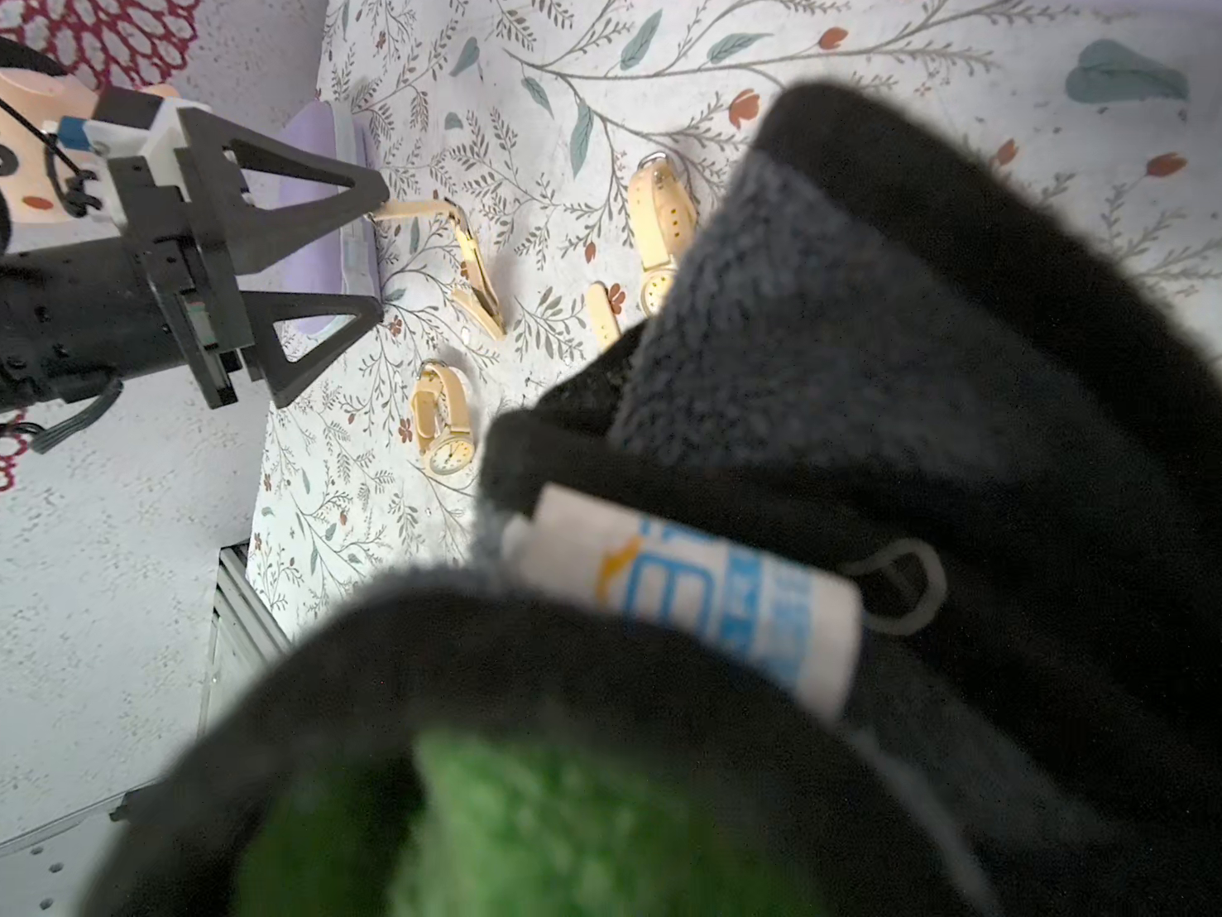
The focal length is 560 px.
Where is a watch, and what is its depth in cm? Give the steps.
Position in the image: (441, 422)
Endpoints: (429, 360), (450, 473)
Apparent size = √((450 - 429)² + (473 - 360)²) = 115 px
Actual size ≈ 7.4 cm
Distance = focal length · actual size / apparent size = 560 · 7.4 / 115 = 36.0 cm
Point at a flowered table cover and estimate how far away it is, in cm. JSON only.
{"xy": [535, 53], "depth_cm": 33.9}
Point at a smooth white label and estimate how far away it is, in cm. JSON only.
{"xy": [629, 563], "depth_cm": 6.1}
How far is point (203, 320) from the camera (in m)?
0.23
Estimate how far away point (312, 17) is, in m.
0.55
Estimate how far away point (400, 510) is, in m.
0.43
